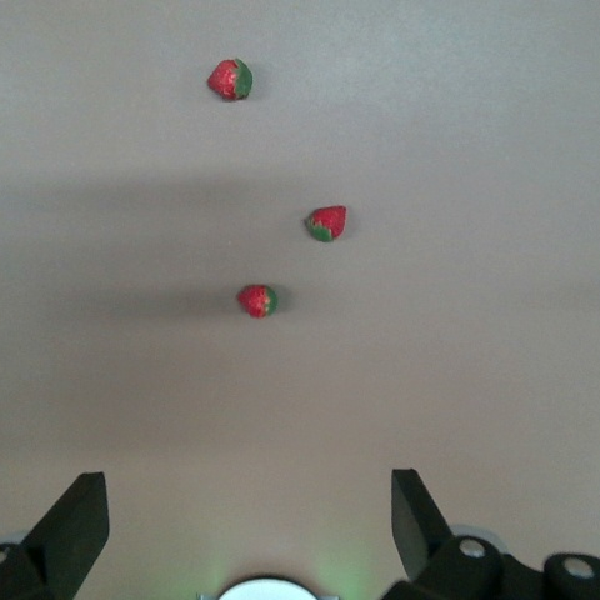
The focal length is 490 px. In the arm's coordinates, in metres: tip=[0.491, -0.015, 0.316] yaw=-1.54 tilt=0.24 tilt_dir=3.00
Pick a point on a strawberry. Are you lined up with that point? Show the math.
Strawberry: pixel (230, 80)
Going straight down, the gripper lands at: (280, 248)
Gap right in the picture ≈ -0.037 m
Gap up in the picture ≈ 0.147 m
Picture right, in the arm's axes = (cos(yaw), sin(yaw)) = (cos(-1.54), sin(-1.54)) = (0.031, -1.000)
Picture up, in the arm's axes = (-sin(yaw), cos(yaw)) = (1.000, 0.031)
Move = gap right × picture right + gap up × picture up = -0.037 × (0.031, -1.000) + 0.147 × (1.000, 0.031) = (0.146, 0.042) m
Target = tip + move = (0.491, -0.015) + (0.146, 0.042) = (0.637, 0.027) m
Distance to move = √(0.146² + 0.042²) = 0.152 m
Lined up (within 0.02 m)? 0.152 ≥ 0.02, so no
